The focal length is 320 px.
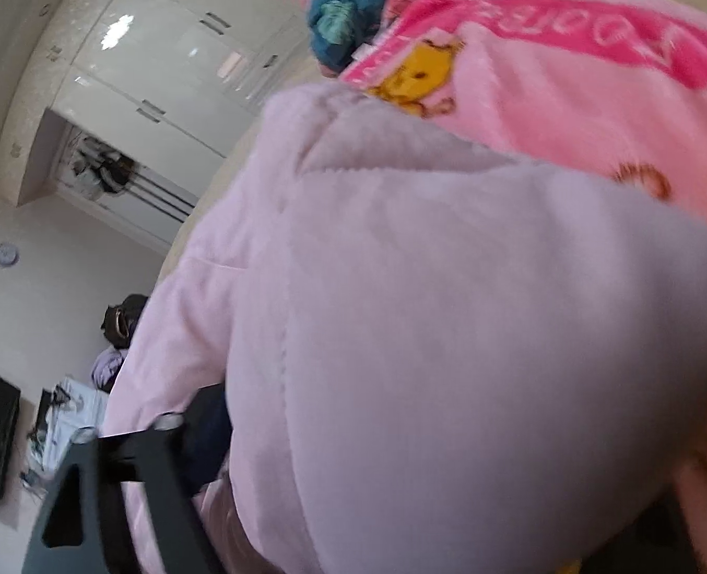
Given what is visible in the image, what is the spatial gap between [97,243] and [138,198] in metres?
0.64

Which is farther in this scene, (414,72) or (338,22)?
(338,22)

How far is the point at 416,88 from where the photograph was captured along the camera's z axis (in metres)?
0.26

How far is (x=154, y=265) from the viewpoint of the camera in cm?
293.0

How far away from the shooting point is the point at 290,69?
197.1 centimetres

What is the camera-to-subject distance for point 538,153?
0.13 metres

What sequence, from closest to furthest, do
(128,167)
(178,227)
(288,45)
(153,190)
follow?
(288,45), (128,167), (153,190), (178,227)

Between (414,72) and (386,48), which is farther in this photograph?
(386,48)

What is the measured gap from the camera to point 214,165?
224.3cm

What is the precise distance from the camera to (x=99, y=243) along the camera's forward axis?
2.42 m

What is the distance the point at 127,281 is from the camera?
246.6 centimetres

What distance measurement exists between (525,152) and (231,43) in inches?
98.61

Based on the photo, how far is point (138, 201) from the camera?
105.70 inches

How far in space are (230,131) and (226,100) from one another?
25.3 cm

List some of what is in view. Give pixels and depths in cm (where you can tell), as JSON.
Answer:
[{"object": "jacket", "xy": [467, 297]}, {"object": "blanket", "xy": [598, 103], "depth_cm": 11.0}]

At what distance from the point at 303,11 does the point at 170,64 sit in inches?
41.82

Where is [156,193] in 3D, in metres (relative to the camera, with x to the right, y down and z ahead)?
(-2.004, -0.929, 2.714)

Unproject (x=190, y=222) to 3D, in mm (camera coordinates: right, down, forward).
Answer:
(-722, -281, 1266)
